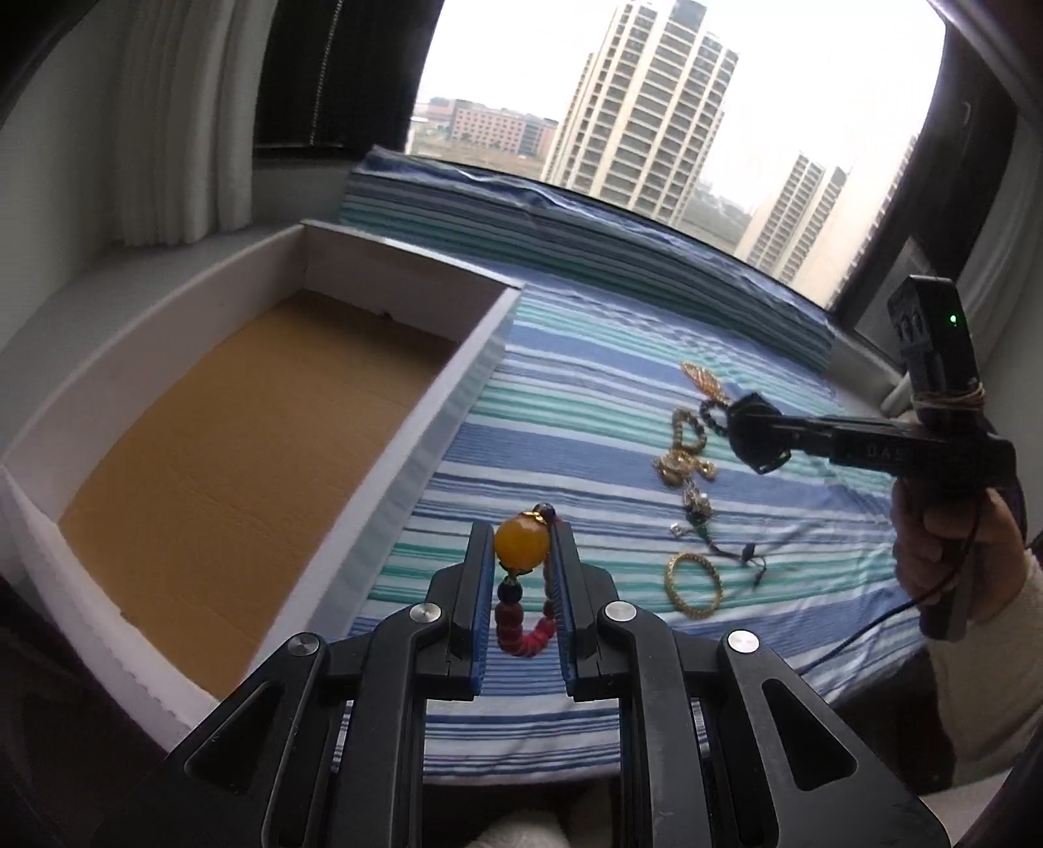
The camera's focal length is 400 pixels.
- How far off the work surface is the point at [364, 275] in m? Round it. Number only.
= 0.05
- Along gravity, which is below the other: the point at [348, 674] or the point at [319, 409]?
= point at [319, 409]
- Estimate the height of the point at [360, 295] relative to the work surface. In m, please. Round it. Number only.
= 0.02
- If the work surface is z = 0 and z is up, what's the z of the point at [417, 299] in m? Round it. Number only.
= 0.04
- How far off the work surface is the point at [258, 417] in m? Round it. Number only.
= 0.00
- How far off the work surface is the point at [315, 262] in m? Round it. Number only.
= 0.05
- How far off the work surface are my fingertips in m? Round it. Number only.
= 0.17
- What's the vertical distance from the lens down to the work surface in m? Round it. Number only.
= 0.29
